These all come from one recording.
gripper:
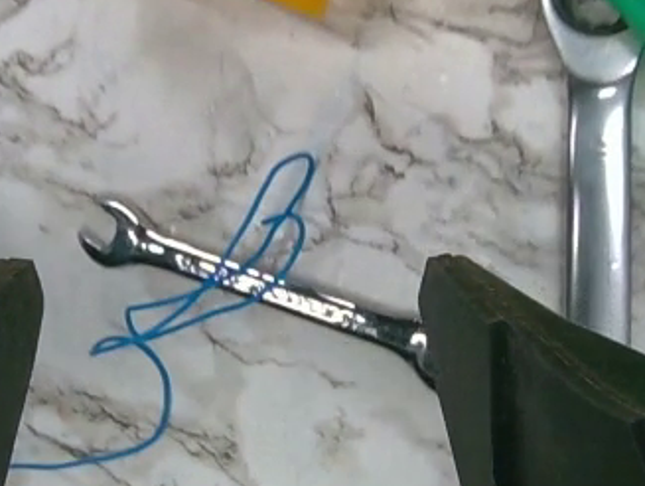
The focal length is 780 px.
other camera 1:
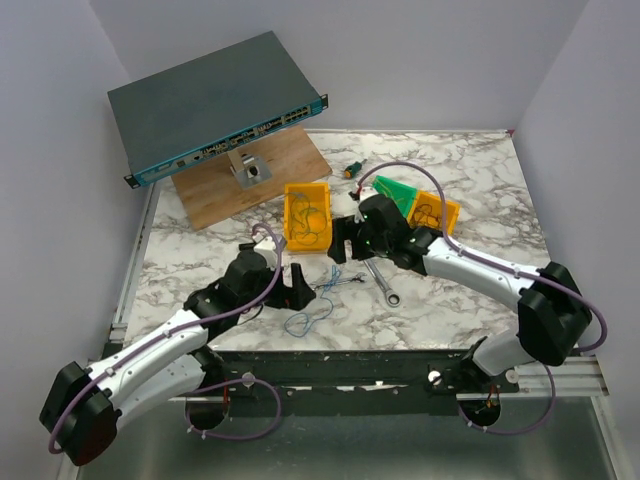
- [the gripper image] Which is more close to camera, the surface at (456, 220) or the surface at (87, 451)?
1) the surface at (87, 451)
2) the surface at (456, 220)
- 2
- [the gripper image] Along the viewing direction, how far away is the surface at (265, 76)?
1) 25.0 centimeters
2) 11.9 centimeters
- 1
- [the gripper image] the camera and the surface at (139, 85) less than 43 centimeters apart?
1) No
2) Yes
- 2
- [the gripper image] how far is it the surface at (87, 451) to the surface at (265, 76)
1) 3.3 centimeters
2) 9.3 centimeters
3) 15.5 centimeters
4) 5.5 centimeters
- 3
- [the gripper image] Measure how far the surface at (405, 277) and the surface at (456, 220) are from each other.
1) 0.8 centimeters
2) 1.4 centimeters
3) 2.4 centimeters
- 3
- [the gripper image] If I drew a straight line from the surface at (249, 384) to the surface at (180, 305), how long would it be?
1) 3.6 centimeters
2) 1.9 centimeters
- 1
